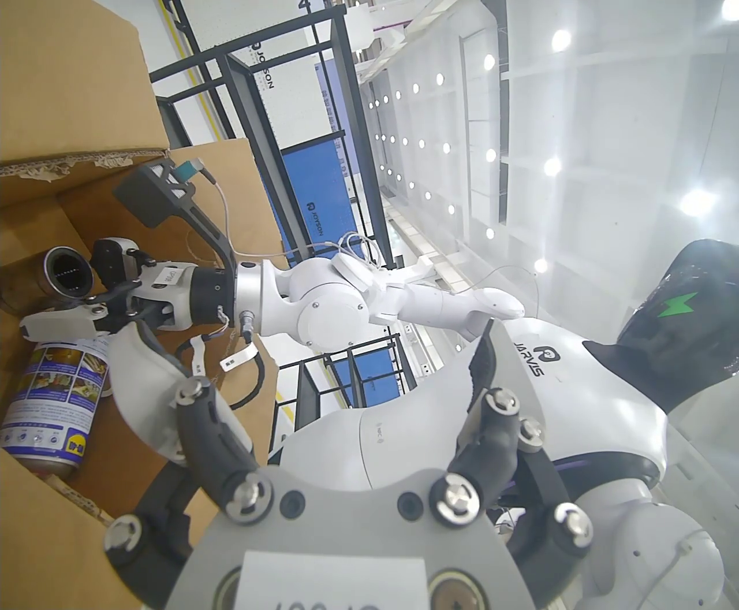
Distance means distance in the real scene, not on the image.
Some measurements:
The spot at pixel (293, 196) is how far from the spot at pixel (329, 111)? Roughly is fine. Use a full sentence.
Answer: In the real scene, the spot at pixel (329, 111) and the spot at pixel (293, 196) are separated by 192 centimeters, point to point.
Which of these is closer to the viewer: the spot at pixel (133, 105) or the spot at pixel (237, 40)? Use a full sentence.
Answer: Of the spot at pixel (133, 105) and the spot at pixel (237, 40), the lower depth value goes to the spot at pixel (133, 105).
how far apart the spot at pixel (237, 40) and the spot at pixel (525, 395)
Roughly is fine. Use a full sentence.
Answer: The direct distance between the spot at pixel (237, 40) and the spot at pixel (525, 395) works out to 101 centimeters.
